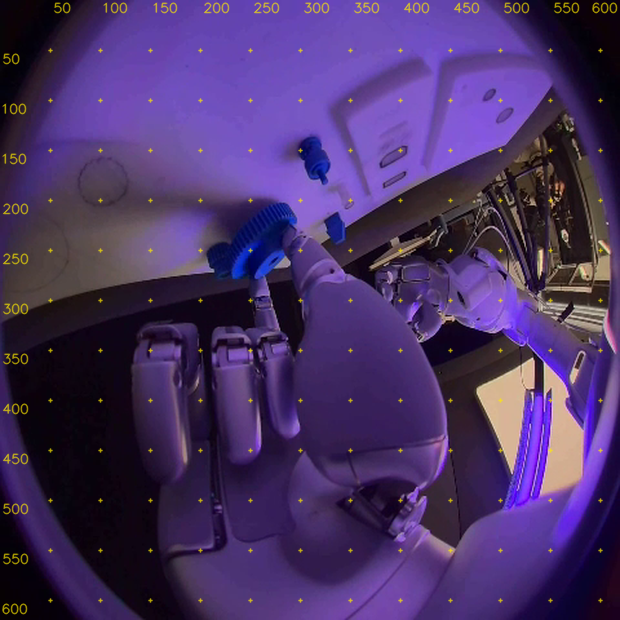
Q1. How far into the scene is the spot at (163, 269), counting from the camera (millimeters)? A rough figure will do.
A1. 113 millimeters.

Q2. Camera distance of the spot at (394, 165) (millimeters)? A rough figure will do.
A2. 114 millimeters.

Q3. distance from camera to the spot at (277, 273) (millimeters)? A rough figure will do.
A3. 329 millimeters.

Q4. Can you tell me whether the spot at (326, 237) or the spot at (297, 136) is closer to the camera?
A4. The spot at (297, 136).

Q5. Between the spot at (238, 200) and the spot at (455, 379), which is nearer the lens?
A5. The spot at (238, 200).

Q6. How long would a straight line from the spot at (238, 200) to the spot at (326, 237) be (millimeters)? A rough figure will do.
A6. 163 millimeters.

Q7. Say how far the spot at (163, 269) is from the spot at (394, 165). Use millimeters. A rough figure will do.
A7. 200 millimeters.

